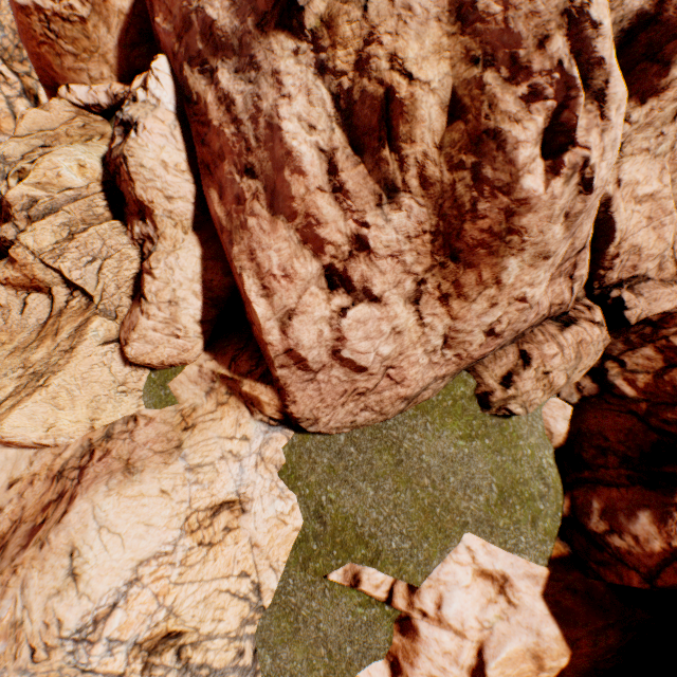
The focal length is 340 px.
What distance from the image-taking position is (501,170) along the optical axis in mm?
4098

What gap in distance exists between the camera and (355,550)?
627cm

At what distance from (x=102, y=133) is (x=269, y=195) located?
458 cm

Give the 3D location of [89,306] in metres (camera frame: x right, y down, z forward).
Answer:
(-5.01, -0.65, 6.80)

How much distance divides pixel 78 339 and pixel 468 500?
796 centimetres

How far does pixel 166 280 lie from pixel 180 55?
3791 mm

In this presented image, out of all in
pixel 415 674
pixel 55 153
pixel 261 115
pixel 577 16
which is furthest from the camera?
pixel 55 153

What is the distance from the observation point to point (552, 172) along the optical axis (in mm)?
3998

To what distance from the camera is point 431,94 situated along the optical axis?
166 inches

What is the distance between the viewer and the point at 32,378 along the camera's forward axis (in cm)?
659

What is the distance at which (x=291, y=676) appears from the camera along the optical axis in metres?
6.27

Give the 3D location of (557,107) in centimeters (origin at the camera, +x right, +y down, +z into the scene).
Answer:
(249, -262, 384)

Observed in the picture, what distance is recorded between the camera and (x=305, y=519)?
6477 millimetres

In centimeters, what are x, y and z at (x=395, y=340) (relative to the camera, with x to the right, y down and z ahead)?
(91, 3, 543)

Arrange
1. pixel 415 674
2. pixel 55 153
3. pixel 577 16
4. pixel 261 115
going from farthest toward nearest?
1. pixel 55 153
2. pixel 415 674
3. pixel 261 115
4. pixel 577 16

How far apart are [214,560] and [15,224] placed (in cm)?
727

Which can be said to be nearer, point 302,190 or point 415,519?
point 302,190

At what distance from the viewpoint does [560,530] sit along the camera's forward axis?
6.29m

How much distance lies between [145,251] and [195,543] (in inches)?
210

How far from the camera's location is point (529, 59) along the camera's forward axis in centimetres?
385

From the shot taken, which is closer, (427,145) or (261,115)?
(427,145)

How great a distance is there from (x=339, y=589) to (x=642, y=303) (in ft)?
26.9

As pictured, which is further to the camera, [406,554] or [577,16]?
[406,554]
